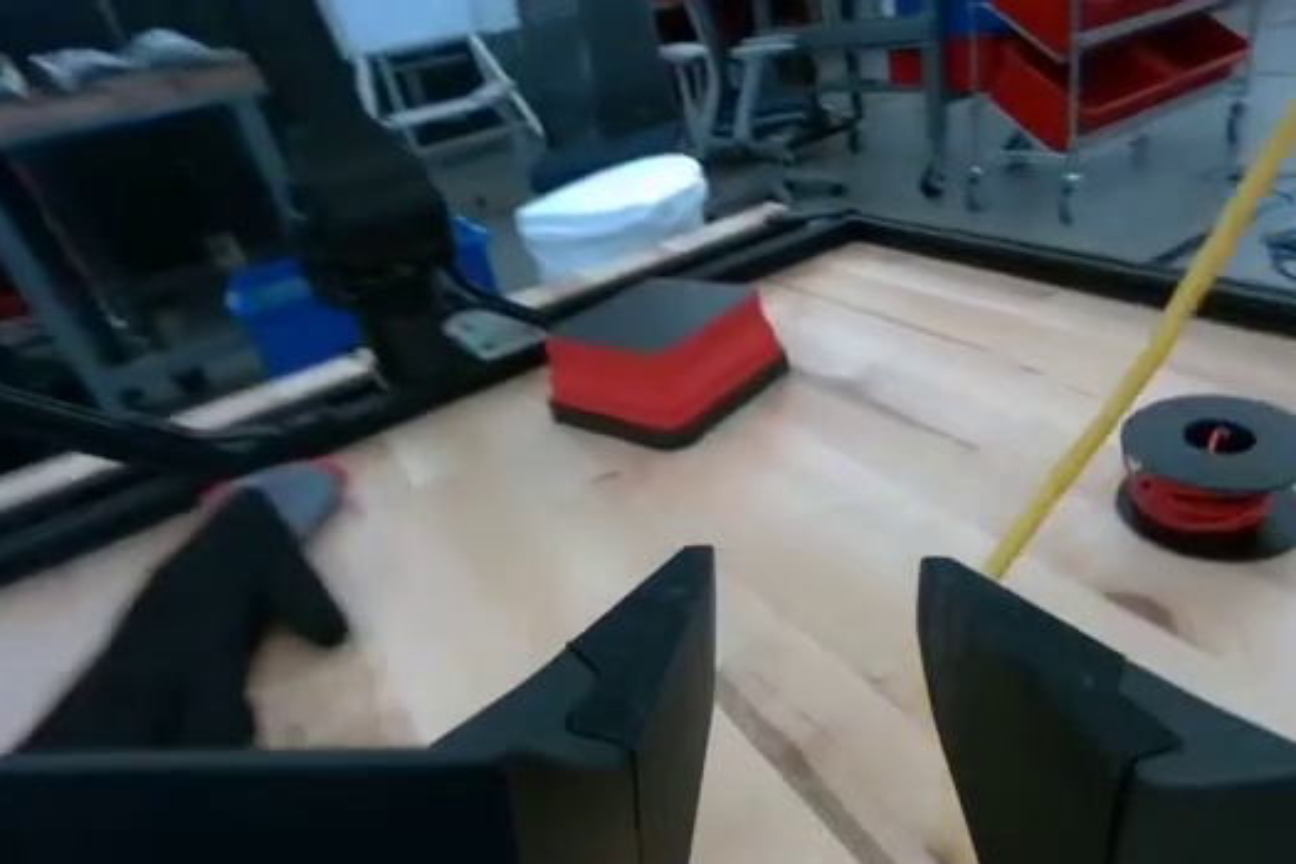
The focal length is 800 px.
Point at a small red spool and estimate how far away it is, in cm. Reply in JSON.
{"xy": [1218, 470], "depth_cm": 28.3}
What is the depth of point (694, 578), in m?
0.094
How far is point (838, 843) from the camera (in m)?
0.225
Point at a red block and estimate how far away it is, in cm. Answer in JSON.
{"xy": [665, 354], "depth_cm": 41.9}
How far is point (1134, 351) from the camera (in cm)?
43.3
